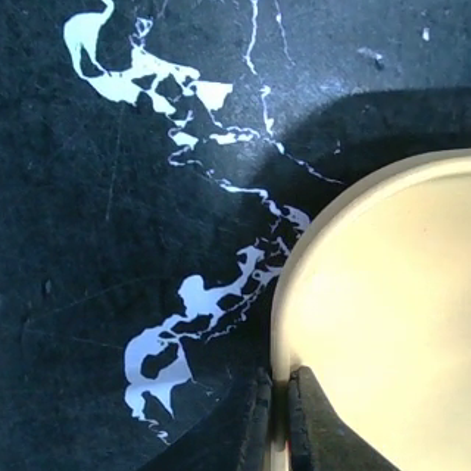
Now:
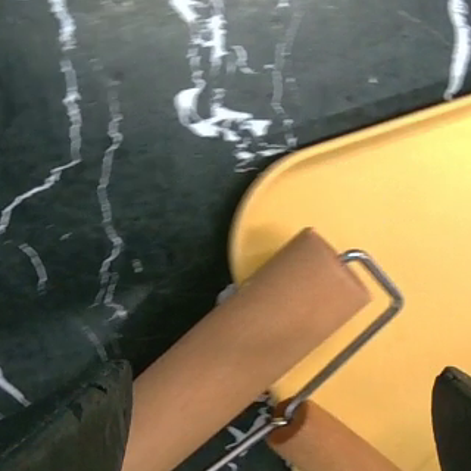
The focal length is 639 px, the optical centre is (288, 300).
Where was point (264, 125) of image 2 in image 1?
[221, 93]
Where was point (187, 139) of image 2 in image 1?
[81, 102]
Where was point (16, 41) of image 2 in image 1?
out of view
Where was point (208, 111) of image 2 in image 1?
[122, 57]
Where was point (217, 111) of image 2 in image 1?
[138, 59]
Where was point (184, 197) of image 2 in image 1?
[73, 198]
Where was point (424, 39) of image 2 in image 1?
out of view
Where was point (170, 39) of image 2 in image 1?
out of view
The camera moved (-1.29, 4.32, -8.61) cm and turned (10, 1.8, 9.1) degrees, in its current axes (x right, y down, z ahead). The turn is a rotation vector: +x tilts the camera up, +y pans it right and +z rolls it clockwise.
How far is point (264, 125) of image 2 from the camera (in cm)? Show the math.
Match in image 1: (221, 93)
Lens distortion: small
Corrected for the turn = (221, 93) rotated by (-10, -1.8, -9.1) degrees = (181, 224)
Shift in y = 224 - 125 = 99 px
Pixels from centre = 224 - 300 = -76 px
Depth = (focal length * move down - pixels from centre * move ahead) / shift = (639 * 4.32 - (-76) * (-8.61)) / 99 = (2760.48 - 654.36) / 99 = 2106.12 / 99 = 21.3 cm
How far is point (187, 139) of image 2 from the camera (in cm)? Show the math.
Match in image 1: (81, 102)
Lens distortion: small
Corrected for the turn = (81, 102) rotated by (-10, -1.8, -9.1) degrees = (46, 253)
Shift in x = 46 - 187 = -141 px
Pixels from centre = 46 - 288 = -242 px
Depth = (focal length * move right - pixels from centre * move ahead) / shift = (639 * (-1.29) - (-242) * (-8.61)) / (-141) = (-824.31 - 2083.62) / (-141) = -2907.93 / (-141) = 20.6 cm
